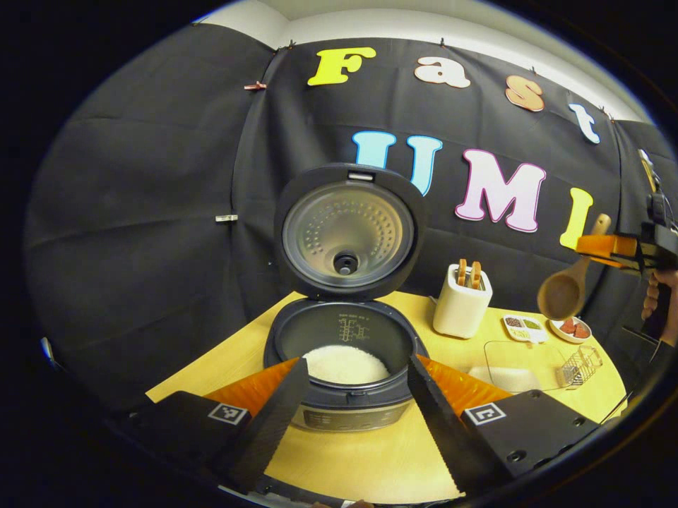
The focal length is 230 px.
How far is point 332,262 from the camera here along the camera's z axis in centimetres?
37.3

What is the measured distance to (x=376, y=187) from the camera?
0.28 metres

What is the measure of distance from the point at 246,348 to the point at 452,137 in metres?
0.95

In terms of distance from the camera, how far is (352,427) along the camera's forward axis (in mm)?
196

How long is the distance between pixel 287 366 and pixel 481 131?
922mm

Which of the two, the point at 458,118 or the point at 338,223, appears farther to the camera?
the point at 458,118

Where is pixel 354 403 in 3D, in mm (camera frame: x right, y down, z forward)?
(12, 174, 183)

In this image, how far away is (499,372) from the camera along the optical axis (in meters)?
0.31

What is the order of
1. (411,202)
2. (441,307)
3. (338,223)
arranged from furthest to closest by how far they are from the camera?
(441,307)
(338,223)
(411,202)

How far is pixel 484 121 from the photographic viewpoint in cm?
56.0

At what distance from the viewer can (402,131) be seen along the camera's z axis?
69.4 cm

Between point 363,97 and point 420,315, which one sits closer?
point 420,315

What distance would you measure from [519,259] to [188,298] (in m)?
1.26

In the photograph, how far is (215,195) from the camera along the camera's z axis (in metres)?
0.79

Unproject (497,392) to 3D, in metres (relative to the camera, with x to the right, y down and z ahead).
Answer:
(0.075, 0.077, 0.068)

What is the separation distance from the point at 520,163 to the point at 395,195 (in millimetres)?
693

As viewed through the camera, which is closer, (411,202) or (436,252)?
(411,202)

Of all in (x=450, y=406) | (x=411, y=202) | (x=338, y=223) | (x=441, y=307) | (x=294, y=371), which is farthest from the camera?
(x=441, y=307)

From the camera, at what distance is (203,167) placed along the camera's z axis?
69.0cm

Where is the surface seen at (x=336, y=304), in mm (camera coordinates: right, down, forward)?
(-5, 99, 381)

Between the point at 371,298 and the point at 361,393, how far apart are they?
0.22 meters

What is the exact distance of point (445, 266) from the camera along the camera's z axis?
74.9 centimetres

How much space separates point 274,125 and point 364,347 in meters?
1.02
